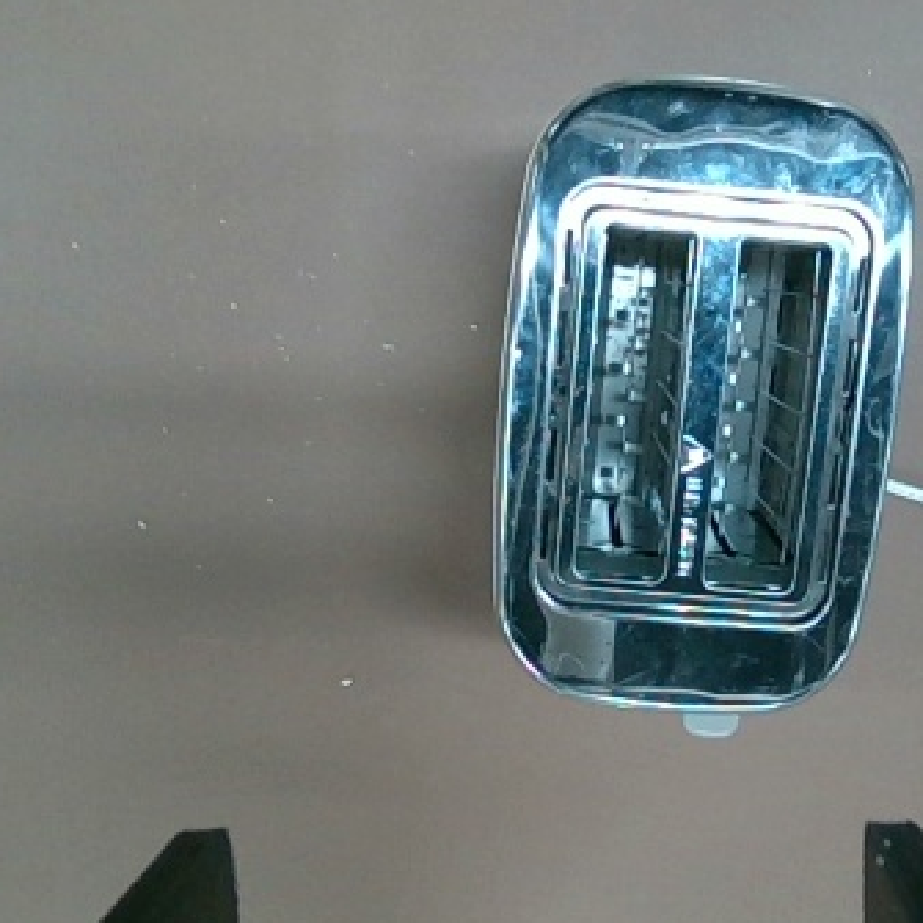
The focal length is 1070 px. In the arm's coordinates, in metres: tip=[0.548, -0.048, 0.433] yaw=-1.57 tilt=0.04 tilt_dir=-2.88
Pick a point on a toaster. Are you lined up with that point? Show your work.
Toaster: at (703, 469)
Where the gripper would land: (580, 506)
Gap right in the picture ≈ 0.048 m
Gap up in the picture ≈ 0.014 m
Picture right, in the arm's axes = (cos(yaw), sin(yaw)) = (cos(-1.57), sin(-1.57)) = (0.001, -1.000)
Picture up, in the arm's axes = (-sin(yaw), cos(yaw)) = (1.000, 0.001)
Move = gap right * picture right + gap up * picture up = 0.048 * (0.001, -1.000) + 0.014 * (1.000, 0.001) = (0.014, -0.048) m
Target = tip + move = (0.548, -0.048) + (0.014, -0.048) = (0.562, -0.096) m
Length of the move = sqrt(0.014^2 + (-0.048)^2) = 0.050 m
Lined up (within 0.02 m)? 0.050 >= 0.02, so no
